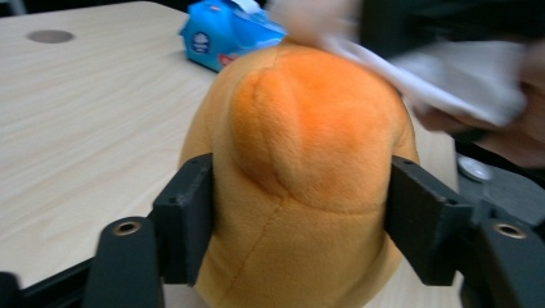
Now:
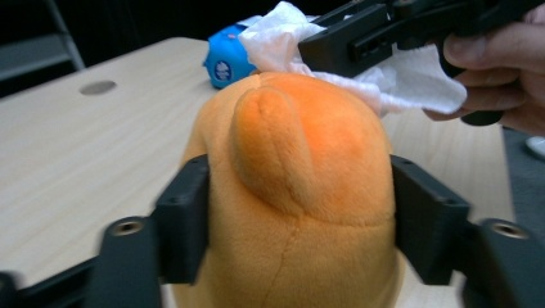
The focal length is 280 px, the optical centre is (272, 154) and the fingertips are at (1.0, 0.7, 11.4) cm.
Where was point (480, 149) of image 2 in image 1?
[434, 160]
